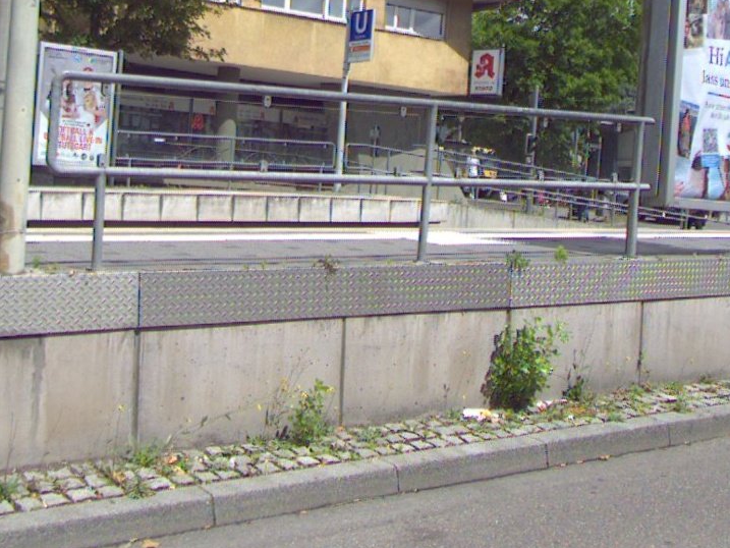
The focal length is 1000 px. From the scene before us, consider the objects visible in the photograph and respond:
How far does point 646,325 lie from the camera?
694cm

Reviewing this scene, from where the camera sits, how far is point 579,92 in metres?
40.1

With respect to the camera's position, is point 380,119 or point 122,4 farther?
point 380,119

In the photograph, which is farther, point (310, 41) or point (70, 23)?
point (310, 41)

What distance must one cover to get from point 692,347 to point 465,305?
7.00 ft

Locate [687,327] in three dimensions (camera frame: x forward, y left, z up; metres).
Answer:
(7.21, -2.17, -0.33)

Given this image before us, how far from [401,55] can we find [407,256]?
93.2ft

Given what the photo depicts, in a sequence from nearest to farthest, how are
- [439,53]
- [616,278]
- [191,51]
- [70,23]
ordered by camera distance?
[616,278] → [70,23] → [191,51] → [439,53]

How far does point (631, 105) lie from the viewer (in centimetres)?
697

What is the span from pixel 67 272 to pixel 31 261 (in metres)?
0.30

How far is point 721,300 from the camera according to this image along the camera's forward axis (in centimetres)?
744

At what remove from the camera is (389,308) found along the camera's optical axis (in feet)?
18.4

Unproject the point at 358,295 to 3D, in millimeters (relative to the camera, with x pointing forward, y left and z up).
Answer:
(5468, 41, -109)

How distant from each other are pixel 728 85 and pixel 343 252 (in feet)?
10.8

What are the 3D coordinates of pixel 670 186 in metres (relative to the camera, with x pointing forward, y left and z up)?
(7.11, -2.06, 0.58)

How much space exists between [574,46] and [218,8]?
17.9 m

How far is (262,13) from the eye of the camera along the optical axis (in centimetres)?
3006

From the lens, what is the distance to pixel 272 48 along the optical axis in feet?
99.9

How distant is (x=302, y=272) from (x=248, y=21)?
2596 cm

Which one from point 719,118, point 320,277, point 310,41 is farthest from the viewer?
point 310,41

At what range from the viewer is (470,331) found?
6018mm

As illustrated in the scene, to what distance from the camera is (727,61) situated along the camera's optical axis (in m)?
7.39

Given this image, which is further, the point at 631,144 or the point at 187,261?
the point at 631,144
